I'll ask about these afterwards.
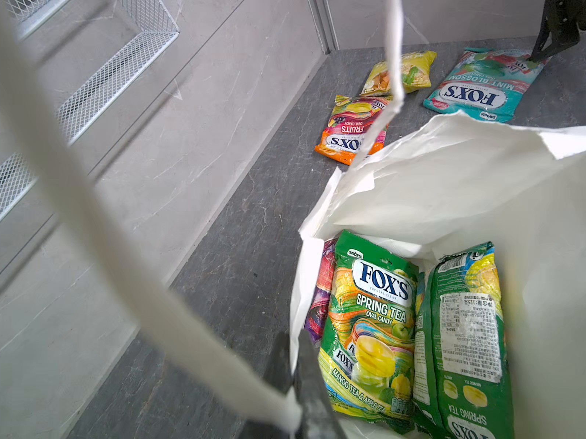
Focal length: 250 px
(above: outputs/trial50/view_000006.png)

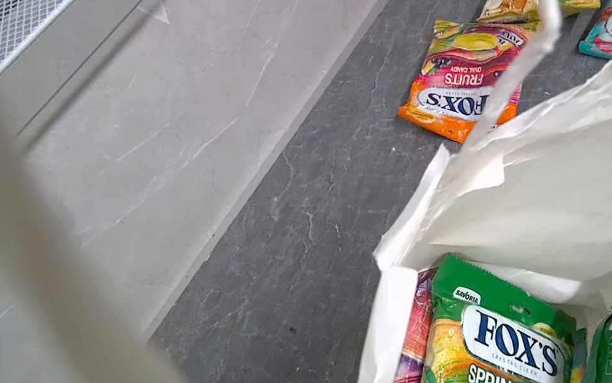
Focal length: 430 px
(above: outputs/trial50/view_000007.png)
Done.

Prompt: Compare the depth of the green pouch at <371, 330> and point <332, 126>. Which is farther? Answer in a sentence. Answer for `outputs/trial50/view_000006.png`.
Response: Of the green pouch at <371, 330> and point <332, 126>, the one sitting further away is point <332, 126>.

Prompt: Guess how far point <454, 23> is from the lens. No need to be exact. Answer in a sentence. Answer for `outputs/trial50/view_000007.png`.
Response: The range from the camera to point <454, 23> is 52 cm.

